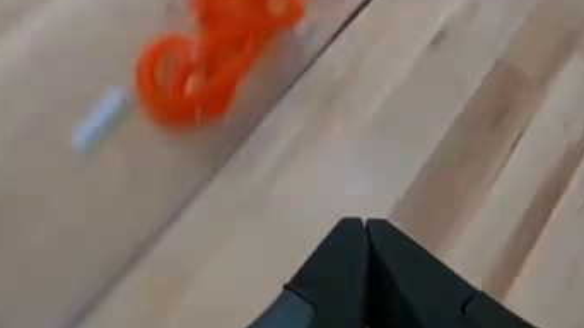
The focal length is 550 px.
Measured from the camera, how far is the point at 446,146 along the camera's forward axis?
349 mm

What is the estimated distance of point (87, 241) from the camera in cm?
28.7

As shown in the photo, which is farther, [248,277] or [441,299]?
[248,277]

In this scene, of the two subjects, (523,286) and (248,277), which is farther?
(523,286)

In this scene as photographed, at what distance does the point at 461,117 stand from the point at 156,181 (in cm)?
19.7

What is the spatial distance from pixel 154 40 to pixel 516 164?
24.2 centimetres

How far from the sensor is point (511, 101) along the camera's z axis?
37.0 centimetres

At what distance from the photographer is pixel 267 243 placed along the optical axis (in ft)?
1.013

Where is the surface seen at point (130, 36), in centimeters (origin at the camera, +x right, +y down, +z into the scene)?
(-9.2, -7.3, 31.9)

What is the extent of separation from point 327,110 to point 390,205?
69 mm

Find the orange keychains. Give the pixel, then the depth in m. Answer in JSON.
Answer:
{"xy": [216, 41], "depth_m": 0.313}

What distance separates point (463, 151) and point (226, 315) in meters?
0.179

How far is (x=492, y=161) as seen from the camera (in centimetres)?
35.5

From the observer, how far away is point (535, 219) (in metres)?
0.351

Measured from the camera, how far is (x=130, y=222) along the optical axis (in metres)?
0.295

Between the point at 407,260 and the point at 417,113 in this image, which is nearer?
the point at 407,260

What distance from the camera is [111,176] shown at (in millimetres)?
298

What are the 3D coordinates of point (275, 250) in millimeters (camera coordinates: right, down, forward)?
(-8, 48, 309)
